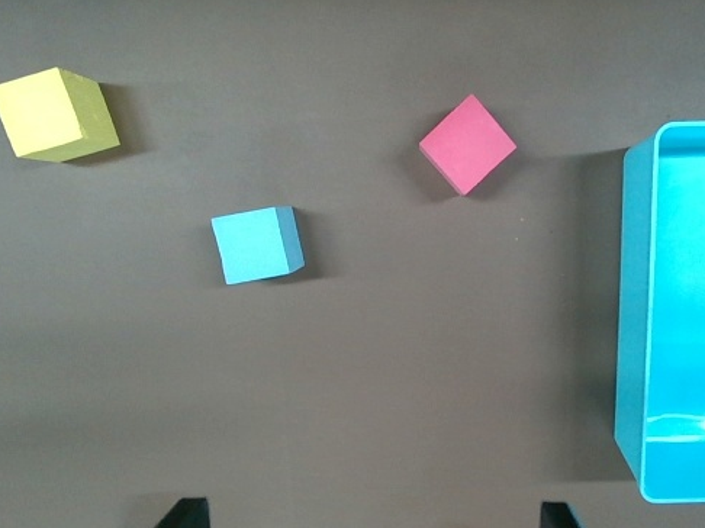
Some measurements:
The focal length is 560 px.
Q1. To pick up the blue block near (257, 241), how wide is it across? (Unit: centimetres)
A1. roughly 7.3 cm

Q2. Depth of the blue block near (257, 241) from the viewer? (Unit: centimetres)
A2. Close to 47.9 cm.

